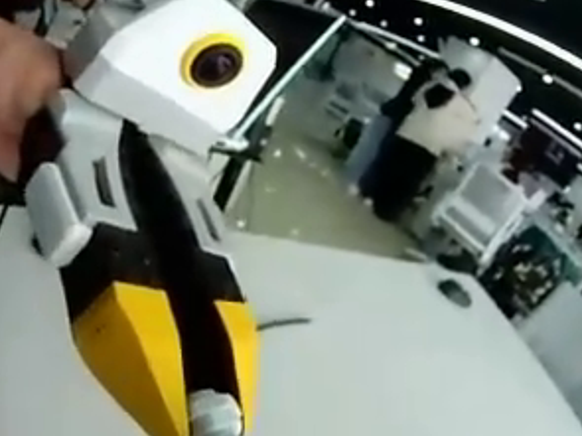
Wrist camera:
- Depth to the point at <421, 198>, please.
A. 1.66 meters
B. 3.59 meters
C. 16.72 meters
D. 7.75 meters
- B.
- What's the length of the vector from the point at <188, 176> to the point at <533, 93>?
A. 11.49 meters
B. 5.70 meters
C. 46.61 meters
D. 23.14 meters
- B.
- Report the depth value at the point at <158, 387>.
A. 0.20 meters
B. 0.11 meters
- B.
